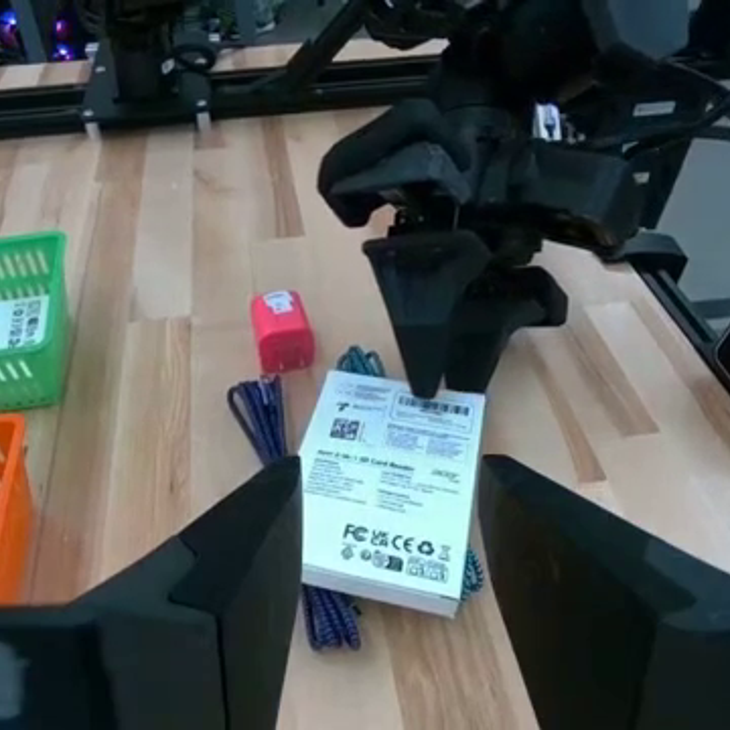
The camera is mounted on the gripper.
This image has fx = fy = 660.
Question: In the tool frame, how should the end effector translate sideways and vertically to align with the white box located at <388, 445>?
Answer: right by 14 millimetres, down by 86 millimetres

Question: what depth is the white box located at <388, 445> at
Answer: 317 millimetres

